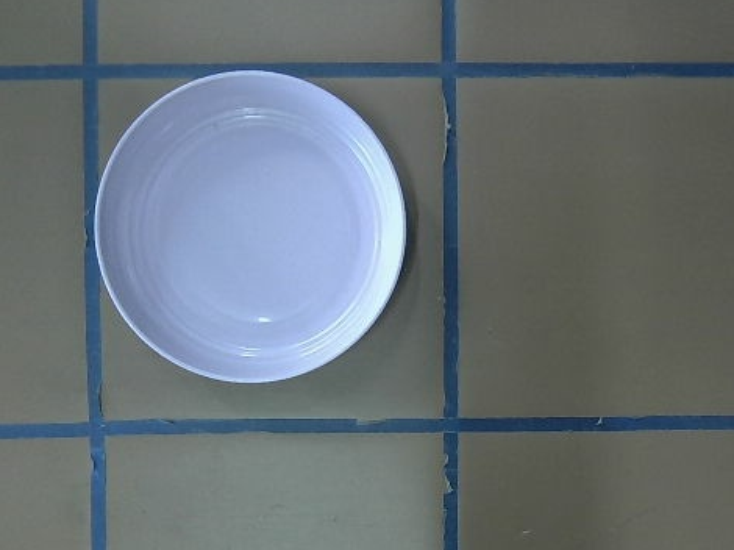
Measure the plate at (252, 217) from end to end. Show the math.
True size ≈ 20.2 cm
Endpoints: (250, 71), (250, 382)
Apparent size = 382 - 71 = 311 px
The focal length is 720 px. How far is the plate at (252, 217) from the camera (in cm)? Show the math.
Depth = focal length * true size / apparent size = 720 * 20.2 / 311 = 46.8 cm
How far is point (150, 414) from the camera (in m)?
0.50
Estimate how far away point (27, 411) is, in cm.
50.0
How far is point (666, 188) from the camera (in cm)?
49.5
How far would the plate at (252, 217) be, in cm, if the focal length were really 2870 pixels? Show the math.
Depth = focal length * true size / apparent size = 2870 * 20.2 / 311 = 186.4 cm
